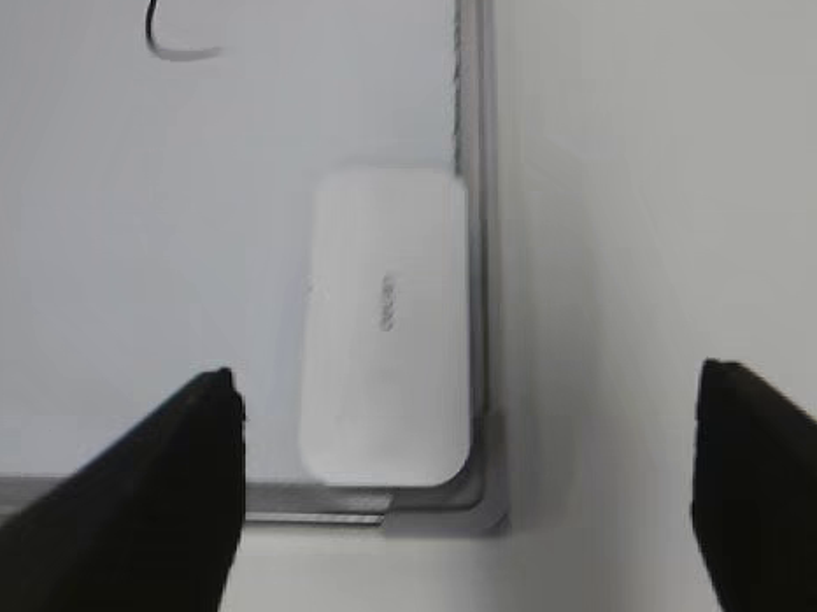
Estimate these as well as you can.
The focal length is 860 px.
In order to align with the eraser at column 386, row 325, should the arm translate left or right?
left
